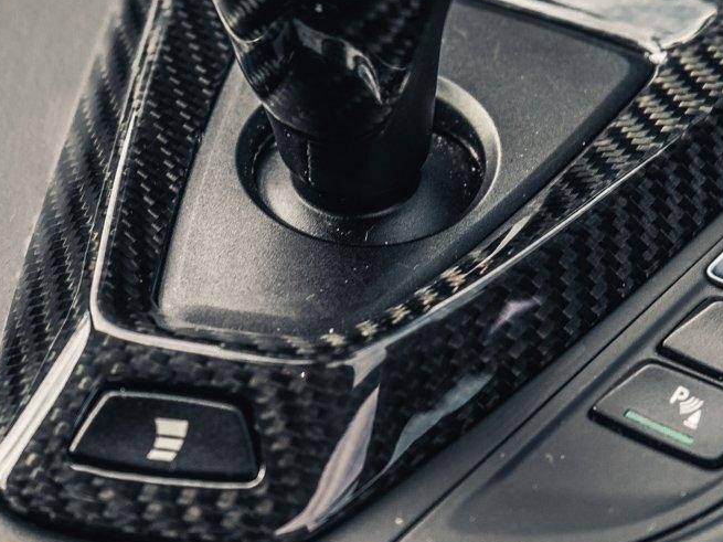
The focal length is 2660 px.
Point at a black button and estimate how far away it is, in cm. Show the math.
Pixel: (168, 437)
Edges: (80, 429), (255, 449)
Size in the image = √((255 - 80)² + (449 - 429)²) = 176 px
Actual size ≈ 2.8 cm
Depth = focal length × actual size / size in the image = 2660 × 2.8 / 176 = 42.3 cm
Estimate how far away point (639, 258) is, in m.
0.443
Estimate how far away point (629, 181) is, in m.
0.450
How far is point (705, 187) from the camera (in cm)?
45.3
